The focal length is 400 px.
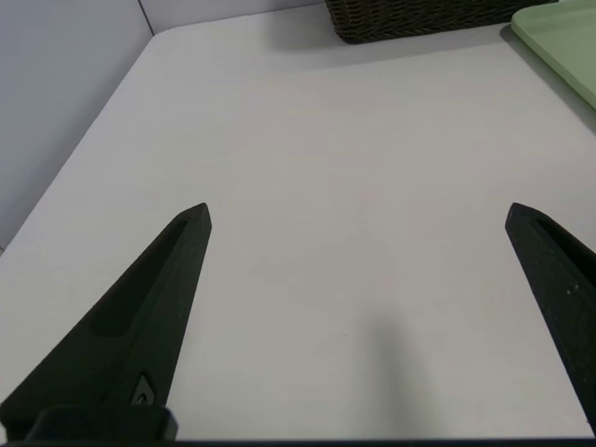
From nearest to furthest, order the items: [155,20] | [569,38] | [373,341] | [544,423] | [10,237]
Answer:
[544,423]
[373,341]
[10,237]
[569,38]
[155,20]

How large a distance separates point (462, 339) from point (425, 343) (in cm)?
1.7

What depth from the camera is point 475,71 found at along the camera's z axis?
0.352 meters

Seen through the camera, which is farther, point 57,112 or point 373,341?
point 57,112

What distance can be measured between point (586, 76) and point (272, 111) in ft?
0.872

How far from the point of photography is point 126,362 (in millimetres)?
71

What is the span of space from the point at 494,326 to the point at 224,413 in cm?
12.9

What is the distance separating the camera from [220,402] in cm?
18.2

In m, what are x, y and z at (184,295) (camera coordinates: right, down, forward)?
(-0.028, 0.018, 0.100)

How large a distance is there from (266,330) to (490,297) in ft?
0.373

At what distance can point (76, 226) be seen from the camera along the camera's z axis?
0.296 m

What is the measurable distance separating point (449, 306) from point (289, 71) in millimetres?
310

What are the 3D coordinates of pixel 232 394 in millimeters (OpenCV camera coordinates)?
(-29, 78, 184)

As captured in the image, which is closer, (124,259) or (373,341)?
(373,341)

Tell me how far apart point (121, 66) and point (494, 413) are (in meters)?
0.534

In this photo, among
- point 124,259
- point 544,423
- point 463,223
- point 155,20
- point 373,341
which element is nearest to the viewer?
point 544,423

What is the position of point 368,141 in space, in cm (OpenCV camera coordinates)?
(5.5, -6.3, 30.5)

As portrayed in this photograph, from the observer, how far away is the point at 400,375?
0.570 feet

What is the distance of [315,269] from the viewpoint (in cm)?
22.6

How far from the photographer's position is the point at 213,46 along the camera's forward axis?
0.506m

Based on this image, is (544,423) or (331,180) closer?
(544,423)

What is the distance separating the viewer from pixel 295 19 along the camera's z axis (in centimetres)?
52.8

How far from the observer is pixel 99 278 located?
254mm
